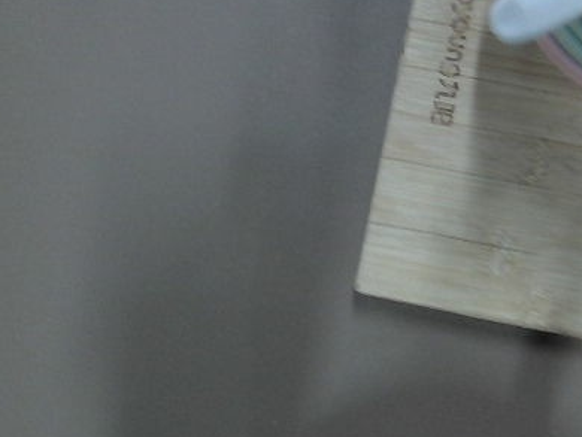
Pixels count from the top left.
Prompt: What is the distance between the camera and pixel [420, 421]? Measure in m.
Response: 0.33 meters

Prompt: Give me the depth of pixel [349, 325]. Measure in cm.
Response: 33 centimeters

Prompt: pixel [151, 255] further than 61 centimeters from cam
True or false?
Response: False

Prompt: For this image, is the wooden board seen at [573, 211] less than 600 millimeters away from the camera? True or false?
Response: True

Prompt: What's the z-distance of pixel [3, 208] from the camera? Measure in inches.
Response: 14 inches

